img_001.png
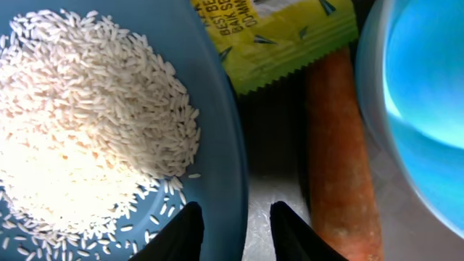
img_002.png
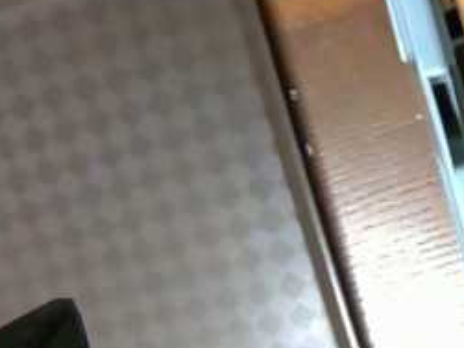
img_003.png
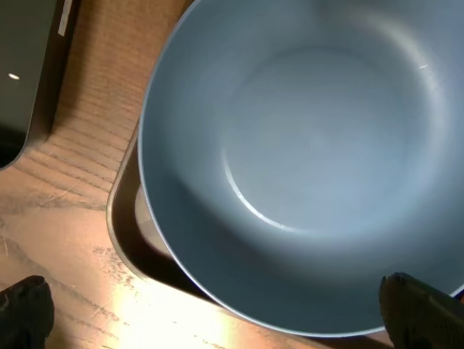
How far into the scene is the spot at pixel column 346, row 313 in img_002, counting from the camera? Looks like 308 mm.
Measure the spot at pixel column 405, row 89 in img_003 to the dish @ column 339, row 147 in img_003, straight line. roughly 51 mm
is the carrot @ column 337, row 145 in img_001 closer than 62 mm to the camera no
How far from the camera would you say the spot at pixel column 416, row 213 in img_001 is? Approximately 111 mm.
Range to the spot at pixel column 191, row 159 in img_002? That's 313 mm.
